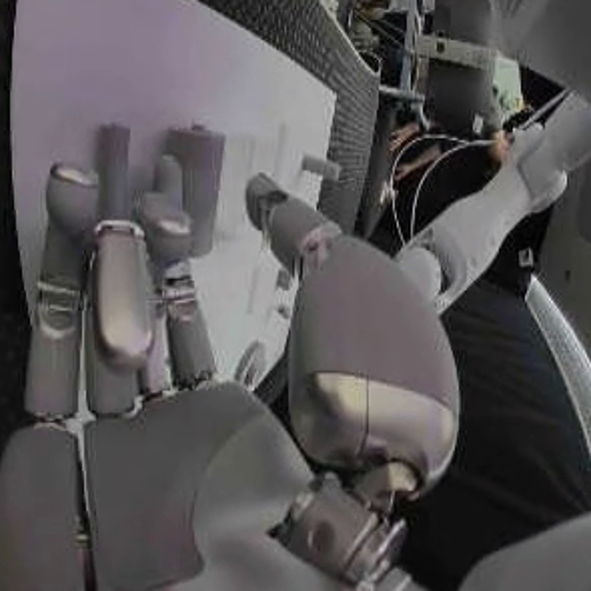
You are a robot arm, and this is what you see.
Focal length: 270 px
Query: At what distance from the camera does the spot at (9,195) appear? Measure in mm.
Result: 67 mm.
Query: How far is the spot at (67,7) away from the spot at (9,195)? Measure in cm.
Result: 7.4 cm.
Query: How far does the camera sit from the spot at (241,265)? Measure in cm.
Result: 26.1 cm.
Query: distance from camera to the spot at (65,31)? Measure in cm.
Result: 5.8 cm.
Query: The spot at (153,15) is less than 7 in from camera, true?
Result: Yes.
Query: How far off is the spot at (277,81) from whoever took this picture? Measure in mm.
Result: 210 mm.
